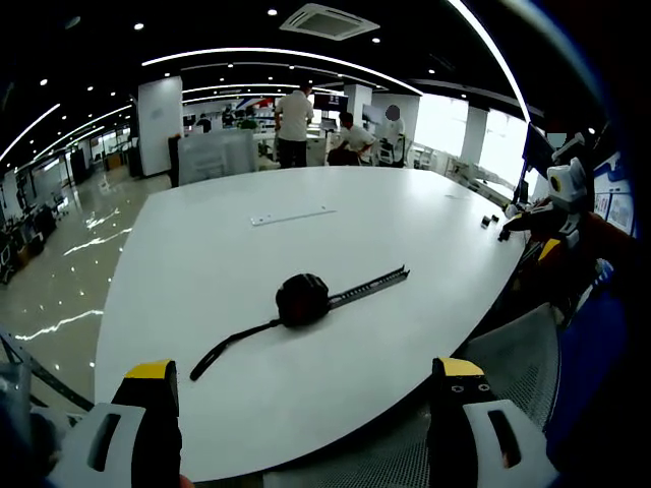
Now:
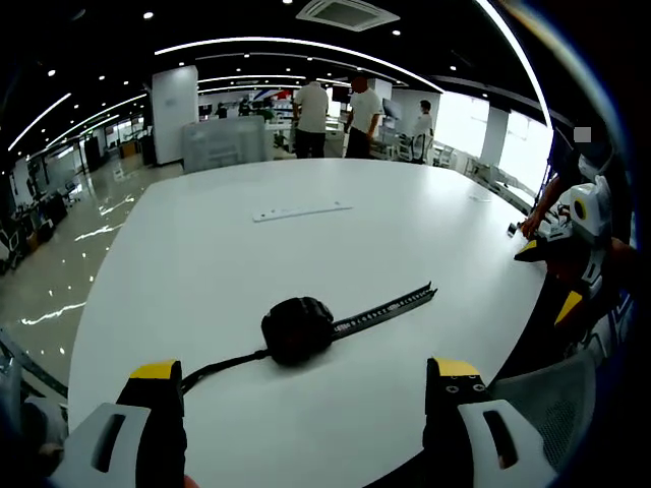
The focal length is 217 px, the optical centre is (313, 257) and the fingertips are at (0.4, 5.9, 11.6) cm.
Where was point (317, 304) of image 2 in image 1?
[316, 278]
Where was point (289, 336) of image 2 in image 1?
[297, 303]
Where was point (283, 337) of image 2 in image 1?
[293, 305]
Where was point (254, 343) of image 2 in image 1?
[267, 315]
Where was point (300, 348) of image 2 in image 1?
[306, 313]
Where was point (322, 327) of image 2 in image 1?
[322, 297]
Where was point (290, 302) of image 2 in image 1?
[296, 277]
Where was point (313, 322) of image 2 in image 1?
[316, 290]
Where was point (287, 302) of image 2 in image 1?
[294, 277]
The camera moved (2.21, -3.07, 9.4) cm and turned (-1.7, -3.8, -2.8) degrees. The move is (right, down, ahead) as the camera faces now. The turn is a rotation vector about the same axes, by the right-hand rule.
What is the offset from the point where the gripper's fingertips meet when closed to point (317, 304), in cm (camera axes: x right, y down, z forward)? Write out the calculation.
In image 1: (316, 278)
Lens distortion: small
Without the rotation = (316, 278) rotated by (1.7, 3.8, 2.8) degrees = (330, 272)
Parallax in y = 272 - 304 = -32 px
Pixels from centre = 272 - 257 = 15 px
Depth = (focal length * move down - pixels from centre * move ahead) / parallax = (217 * (-3.07) - 15 * 9.4) / (-32) = (-666.19 - 141) / (-32) = -807.19 / (-32) = 25.2 cm
Right of the camera = (x - centre x) * depth / focal length = (317 - 313) * 25.2 / 217 = 0.5 cm
Down from the camera = (y - centre y) * depth / focal length = (304 - 257) * 25.2 / 217 = 5.5 cm
From the fingertips = (right, down, depth) - fingertips = (0.5, 5.5, 25.2) - (0.4, 5.9, 11.6) = (0.1, -0.4, 13.6) cm
Between the fingers? no
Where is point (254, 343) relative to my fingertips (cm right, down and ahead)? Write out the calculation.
In image 1: (267, 315)
Lens distortion: too large to triangulate
Depth ~ 27.9 cm
Right of the camera ~ -8.2 cm
Down from the camera ~ 12.0 cm
From the fingertips = (right, down, depth) - fingertips = (-8.2, 12.0, 27.9) - (0.4, 5.9, 11.6) = (-8.6, 6.1, 16.3) cm
Between the fingers? no
